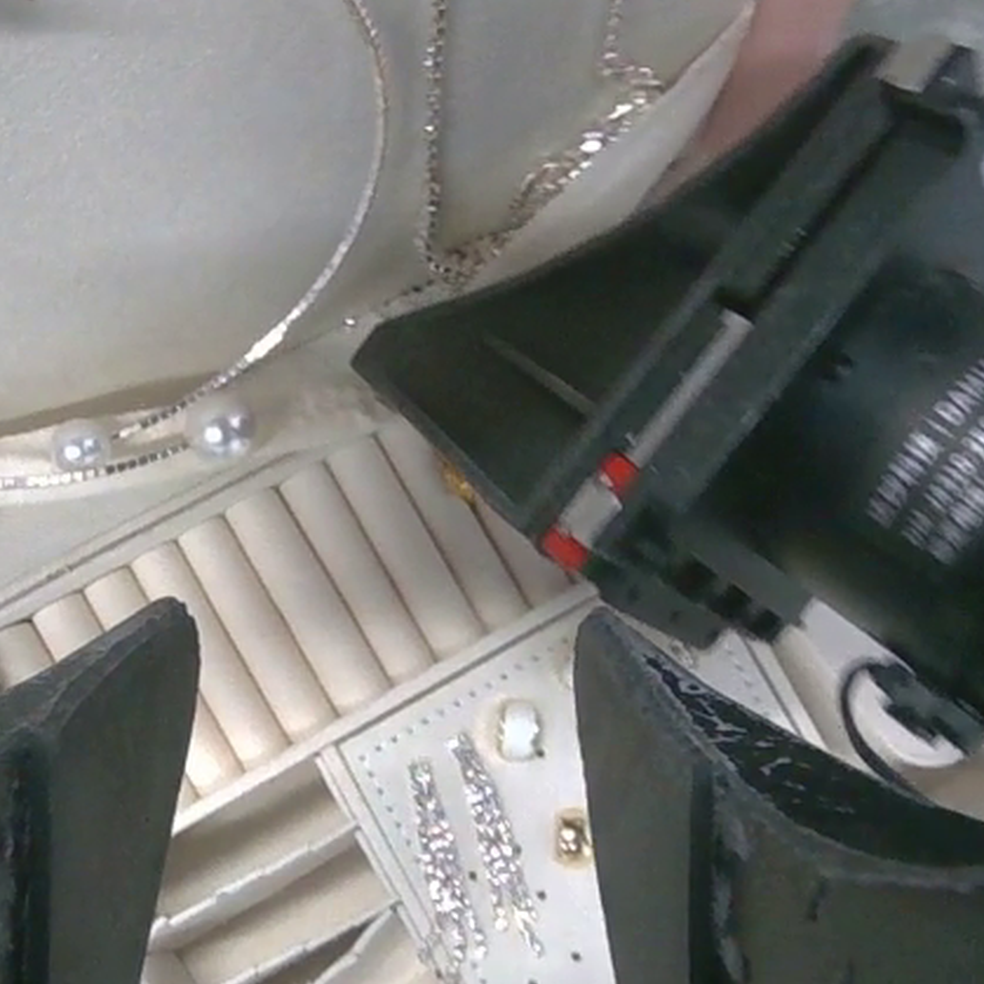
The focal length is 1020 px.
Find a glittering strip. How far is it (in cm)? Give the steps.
Position in the image: (513, 912)
Edge pixels: (468, 735), (519, 933)
Span in the image = √((519 − 468)² + (933 − 735)²) = 204 px
Real span ≈ 4.7 cm
Depth = focal length × real span / span in the image = 1020 × 4.7 / 204 = 23.5 cm
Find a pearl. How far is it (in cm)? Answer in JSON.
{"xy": [78, 435], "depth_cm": 21.6}
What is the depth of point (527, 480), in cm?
18.2
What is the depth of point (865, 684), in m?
0.245
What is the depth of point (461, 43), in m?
0.182
